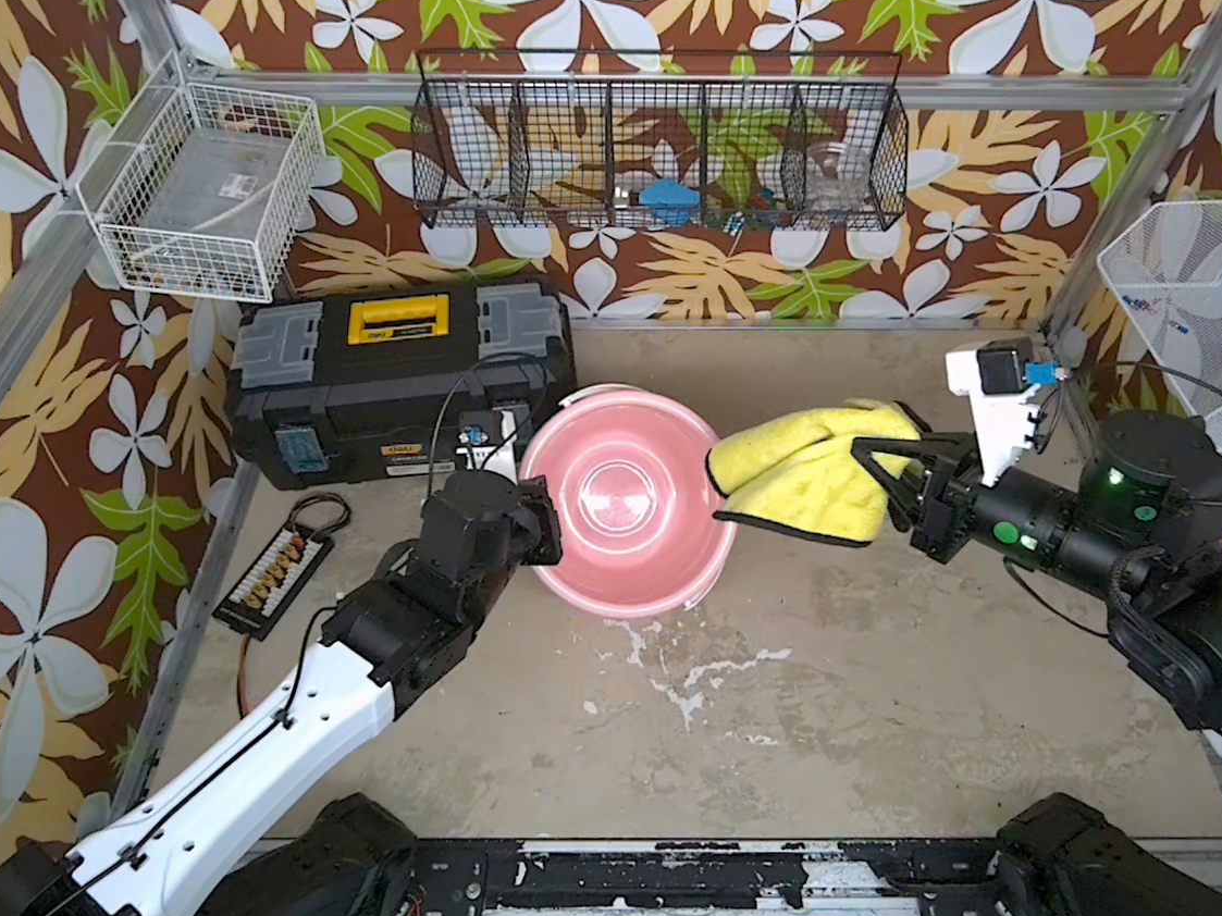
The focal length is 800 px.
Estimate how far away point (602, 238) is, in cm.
115.0
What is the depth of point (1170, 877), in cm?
58.9
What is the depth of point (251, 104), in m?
0.933
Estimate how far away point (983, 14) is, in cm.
90.1
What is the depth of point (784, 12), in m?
0.893
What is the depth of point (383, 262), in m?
1.181
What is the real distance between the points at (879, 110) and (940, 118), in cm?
10.5
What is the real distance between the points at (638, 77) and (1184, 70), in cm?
65.1
